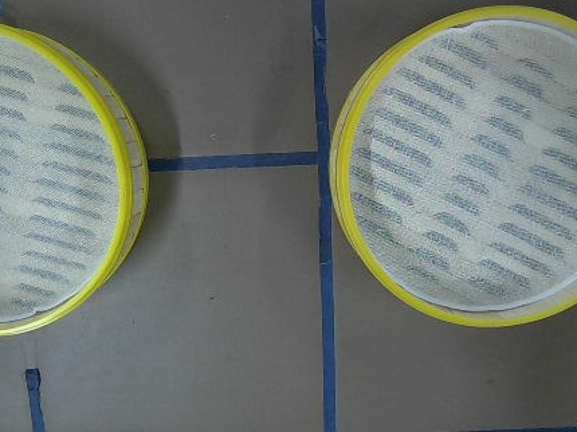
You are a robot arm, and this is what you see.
Query: distance camera the point at (164, 154)
(A) 876 mm
(B) 265 mm
(C) 146 mm
(D) 482 mm
Result: D
Query: Find the depth of the point at (57, 289).
(A) 223 mm
(B) 464 mm
Result: B
Query: From where this photo was taken, how far away is the point at (282, 185)?
(A) 489 mm
(B) 746 mm
Result: A
